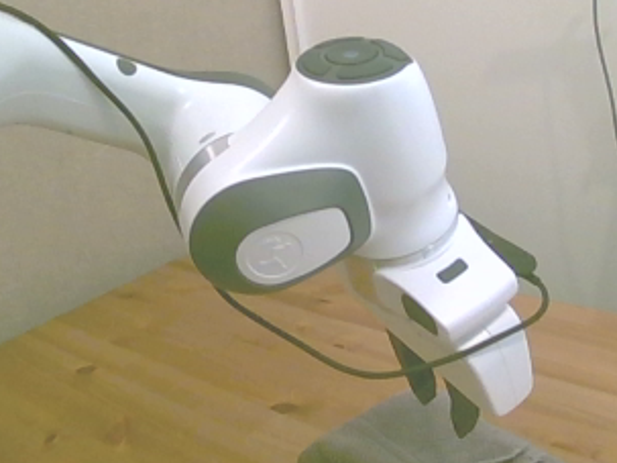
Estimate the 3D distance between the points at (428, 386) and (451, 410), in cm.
4.5
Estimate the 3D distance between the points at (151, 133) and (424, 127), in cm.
19.0
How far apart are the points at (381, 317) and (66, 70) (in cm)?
29.9
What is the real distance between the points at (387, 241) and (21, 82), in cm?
24.1
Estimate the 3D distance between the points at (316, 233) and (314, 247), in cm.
1.0
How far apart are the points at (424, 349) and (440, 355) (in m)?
0.023
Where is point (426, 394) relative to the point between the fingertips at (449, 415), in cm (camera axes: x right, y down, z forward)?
-1.8, -1.6, 0.3
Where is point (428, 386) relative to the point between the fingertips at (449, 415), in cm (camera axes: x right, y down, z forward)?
-1.7, -2.3, 0.1
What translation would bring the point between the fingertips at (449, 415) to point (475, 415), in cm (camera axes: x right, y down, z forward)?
1.7, -1.0, -2.9
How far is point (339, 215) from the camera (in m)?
0.470
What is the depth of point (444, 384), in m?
0.608
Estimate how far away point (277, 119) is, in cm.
47.0
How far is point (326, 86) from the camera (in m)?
0.460
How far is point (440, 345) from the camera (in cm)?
55.6
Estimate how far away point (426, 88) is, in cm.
48.7
